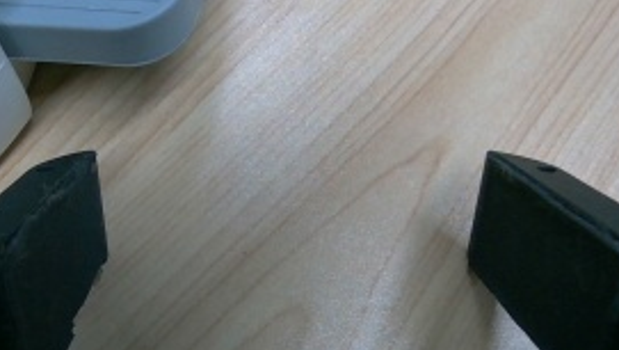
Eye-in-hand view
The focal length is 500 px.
<question>From where the camera stands, is the spot at (318, 106) or the spot at (12, 104) closer?</question>
<answer>The spot at (12, 104) is the nearer one.</answer>
<question>Find the distance between the spot at (12, 104) and the spot at (259, 204).</question>
<answer>I'd say 0.055 m.</answer>
<question>Is the spot at (407, 17) nearer the camera than the spot at (259, 204), or is it the reverse?</question>
<answer>It's the spot at (259, 204).</answer>
<question>Camera distance of the spot at (142, 53)?</question>
<answer>0.092 m.</answer>
<question>distance from camera to the spot at (33, 76)?</question>
<answer>About 0.116 m.</answer>
<question>Need depth of the spot at (492, 88) from the camera.</question>
<answer>It's 0.129 m away.</answer>
